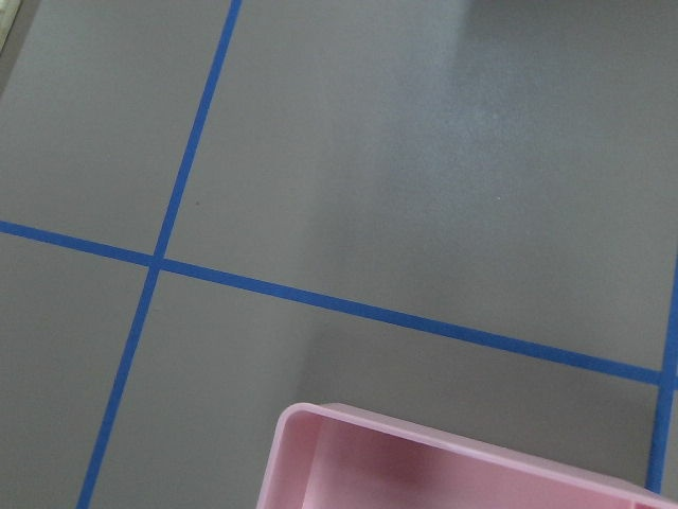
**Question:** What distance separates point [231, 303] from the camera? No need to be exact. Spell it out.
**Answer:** Forty-one centimetres.

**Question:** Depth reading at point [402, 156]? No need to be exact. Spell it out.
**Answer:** Forty-one centimetres.

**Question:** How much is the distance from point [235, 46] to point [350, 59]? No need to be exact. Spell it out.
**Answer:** Eleven centimetres.

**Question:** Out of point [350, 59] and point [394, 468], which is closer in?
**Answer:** Point [394, 468].

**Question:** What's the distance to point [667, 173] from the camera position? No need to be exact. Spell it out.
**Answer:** Thirty-eight centimetres.

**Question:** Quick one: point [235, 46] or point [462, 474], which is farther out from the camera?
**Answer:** Point [235, 46].

